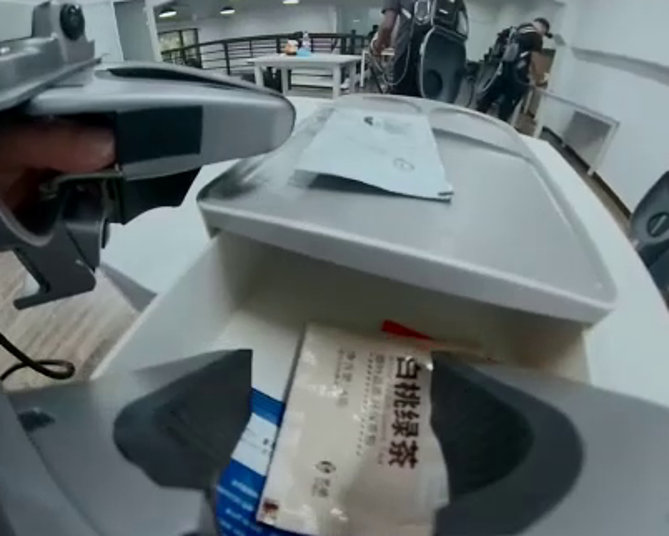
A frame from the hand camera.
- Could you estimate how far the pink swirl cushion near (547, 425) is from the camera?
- Pink swirl cushion not found
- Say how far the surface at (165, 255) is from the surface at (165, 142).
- Approx. 15.2cm
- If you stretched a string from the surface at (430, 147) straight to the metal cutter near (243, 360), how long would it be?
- Can't see any metal cutter
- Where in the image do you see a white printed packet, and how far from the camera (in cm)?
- (378, 153), 12.3cm
